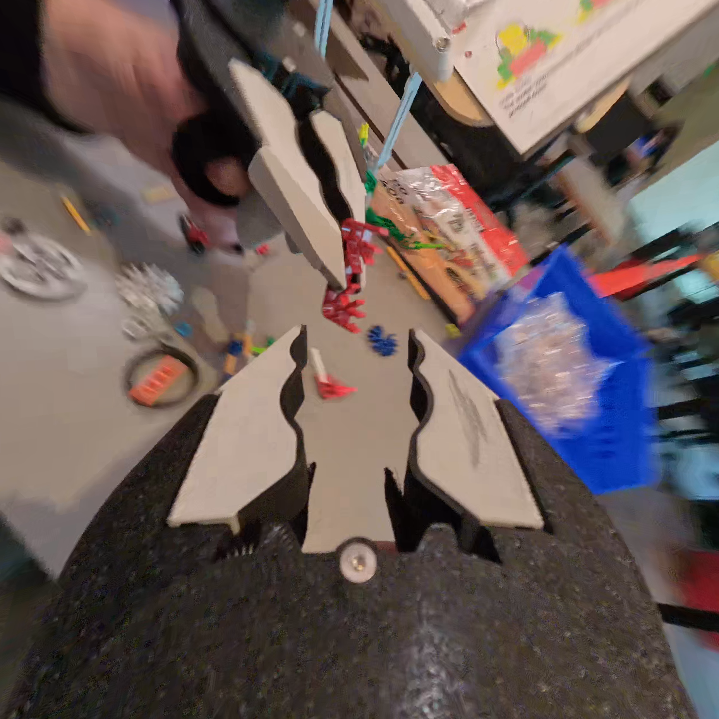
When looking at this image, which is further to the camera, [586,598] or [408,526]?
[408,526]

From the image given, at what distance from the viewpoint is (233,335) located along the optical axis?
26.0 cm

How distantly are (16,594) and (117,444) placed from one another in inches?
7.58

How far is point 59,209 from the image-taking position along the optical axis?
0.229m

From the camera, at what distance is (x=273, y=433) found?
8.0 cm

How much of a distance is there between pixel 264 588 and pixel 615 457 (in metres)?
0.436

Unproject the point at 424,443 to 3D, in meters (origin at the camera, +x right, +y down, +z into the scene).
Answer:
(0.016, 0.021, 0.078)

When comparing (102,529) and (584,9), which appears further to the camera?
(584,9)

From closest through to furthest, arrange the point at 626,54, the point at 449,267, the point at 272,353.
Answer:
the point at 272,353 → the point at 626,54 → the point at 449,267

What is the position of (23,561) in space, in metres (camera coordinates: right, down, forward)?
(-0.256, 0.154, 0.237)

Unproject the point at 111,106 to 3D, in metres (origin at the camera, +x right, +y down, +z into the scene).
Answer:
(-0.135, -0.138, 0.173)

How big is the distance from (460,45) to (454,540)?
1.327ft

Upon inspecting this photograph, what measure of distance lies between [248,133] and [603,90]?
13.37 inches

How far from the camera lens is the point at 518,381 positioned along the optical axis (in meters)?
0.379

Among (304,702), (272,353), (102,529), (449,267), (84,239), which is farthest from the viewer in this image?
(449,267)

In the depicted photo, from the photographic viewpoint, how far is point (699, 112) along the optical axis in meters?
4.520

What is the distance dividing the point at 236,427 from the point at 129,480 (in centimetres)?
2.4

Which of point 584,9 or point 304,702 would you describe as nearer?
point 304,702

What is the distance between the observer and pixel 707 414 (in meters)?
1.806

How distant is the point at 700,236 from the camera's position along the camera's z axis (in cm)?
384.1

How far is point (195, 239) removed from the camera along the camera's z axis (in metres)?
0.265

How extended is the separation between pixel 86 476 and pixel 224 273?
178mm

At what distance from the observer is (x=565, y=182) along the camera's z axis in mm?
1352
